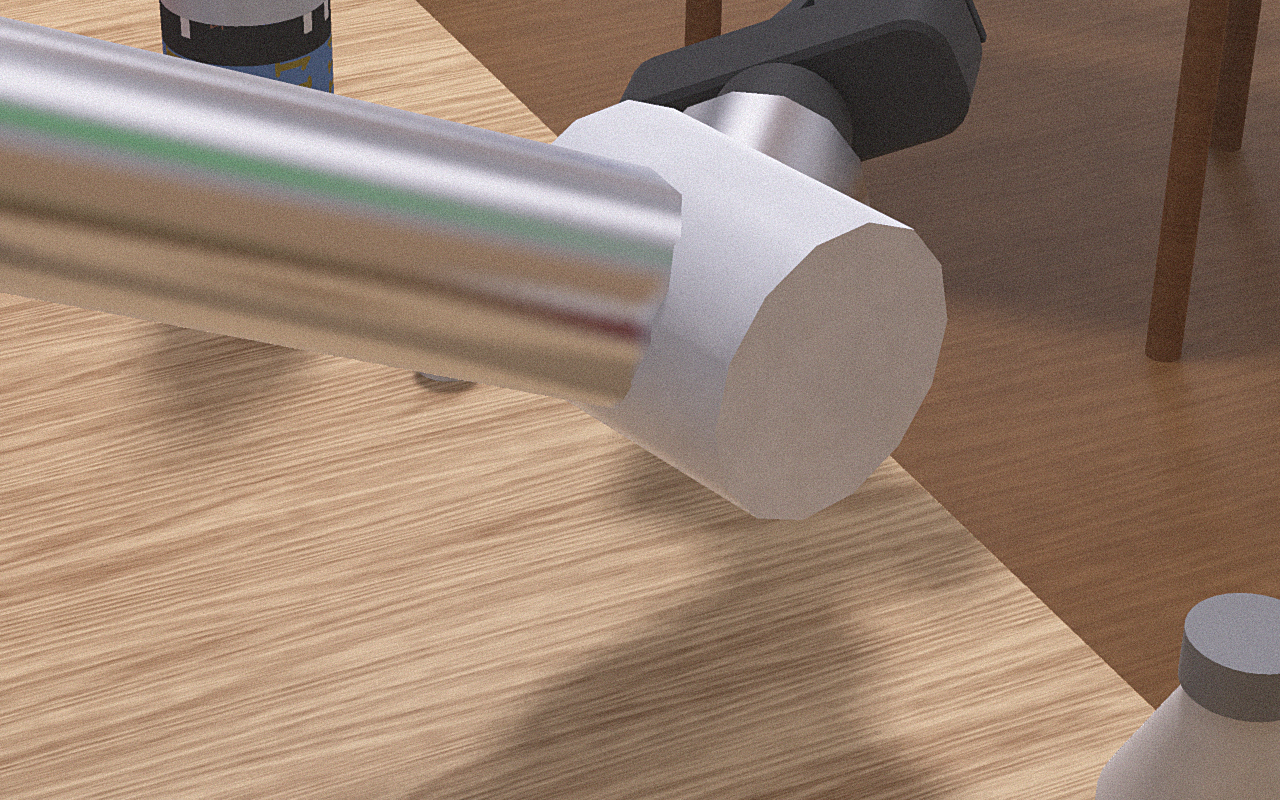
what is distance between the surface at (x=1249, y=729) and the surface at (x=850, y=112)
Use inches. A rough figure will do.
14 inches
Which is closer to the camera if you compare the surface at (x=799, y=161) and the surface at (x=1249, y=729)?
The surface at (x=1249, y=729)
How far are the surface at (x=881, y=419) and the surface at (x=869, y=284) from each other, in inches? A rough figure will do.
2 inches
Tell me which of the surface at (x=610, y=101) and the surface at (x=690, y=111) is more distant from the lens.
The surface at (x=610, y=101)
